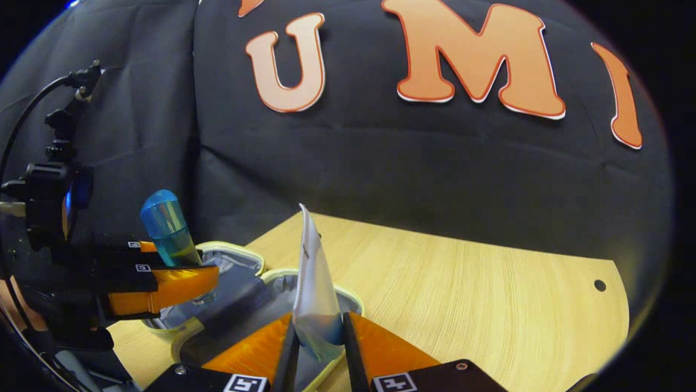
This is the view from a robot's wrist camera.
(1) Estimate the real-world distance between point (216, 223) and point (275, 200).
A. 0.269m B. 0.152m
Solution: A
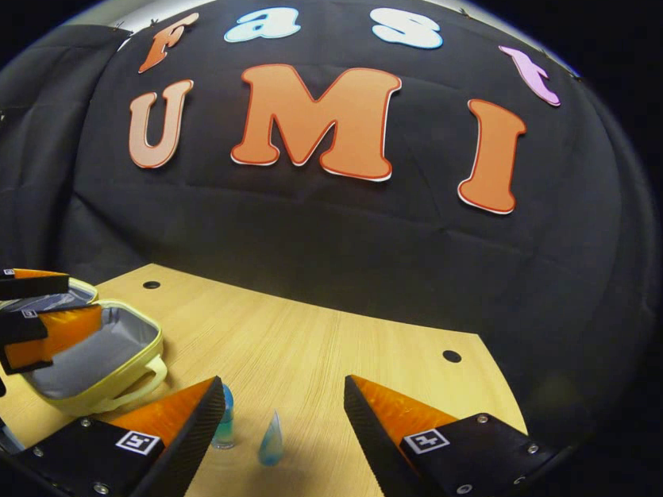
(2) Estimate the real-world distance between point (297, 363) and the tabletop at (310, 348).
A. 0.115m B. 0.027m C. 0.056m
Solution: C
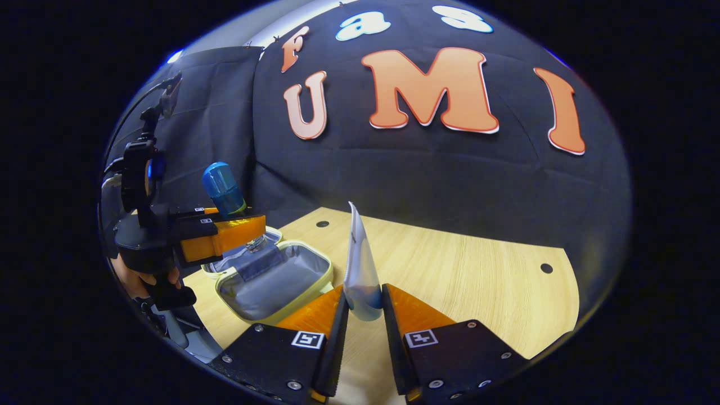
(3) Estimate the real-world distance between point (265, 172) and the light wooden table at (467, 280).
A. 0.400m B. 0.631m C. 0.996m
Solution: C
